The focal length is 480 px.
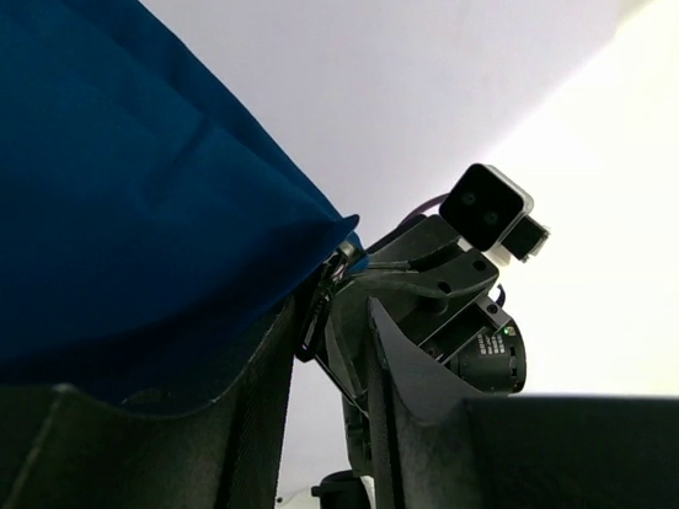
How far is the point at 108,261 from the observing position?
0.139 m

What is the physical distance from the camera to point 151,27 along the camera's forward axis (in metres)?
0.171

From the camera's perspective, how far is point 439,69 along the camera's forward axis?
714mm

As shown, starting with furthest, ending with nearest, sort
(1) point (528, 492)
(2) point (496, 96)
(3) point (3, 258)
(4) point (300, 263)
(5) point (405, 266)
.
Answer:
(2) point (496, 96)
(5) point (405, 266)
(4) point (300, 263)
(3) point (3, 258)
(1) point (528, 492)

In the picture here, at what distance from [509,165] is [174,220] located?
0.705m

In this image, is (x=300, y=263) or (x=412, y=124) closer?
(x=300, y=263)

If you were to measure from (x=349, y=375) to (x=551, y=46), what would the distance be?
0.701 m

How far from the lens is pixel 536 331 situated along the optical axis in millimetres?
853

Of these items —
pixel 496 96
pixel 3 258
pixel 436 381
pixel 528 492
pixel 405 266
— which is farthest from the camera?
pixel 496 96

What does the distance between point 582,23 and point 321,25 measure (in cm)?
39.5

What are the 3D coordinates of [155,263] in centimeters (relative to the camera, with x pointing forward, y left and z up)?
(14.5, 5.5, -0.3)

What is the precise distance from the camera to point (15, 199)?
0.131 m

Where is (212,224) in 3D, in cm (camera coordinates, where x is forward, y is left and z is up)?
(15.3, 4.0, 1.0)

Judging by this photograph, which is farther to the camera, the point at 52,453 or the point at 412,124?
the point at 412,124

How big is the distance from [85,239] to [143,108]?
0.046 m

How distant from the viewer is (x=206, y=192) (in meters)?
0.154

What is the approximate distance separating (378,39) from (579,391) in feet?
2.351

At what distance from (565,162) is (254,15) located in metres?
0.530

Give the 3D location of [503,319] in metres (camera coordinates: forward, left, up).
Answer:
(0.256, -0.088, -0.034)

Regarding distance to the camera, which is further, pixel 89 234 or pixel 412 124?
pixel 412 124

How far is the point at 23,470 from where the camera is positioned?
0.032 meters

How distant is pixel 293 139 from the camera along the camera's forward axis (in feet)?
2.378

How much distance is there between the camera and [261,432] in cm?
9.4
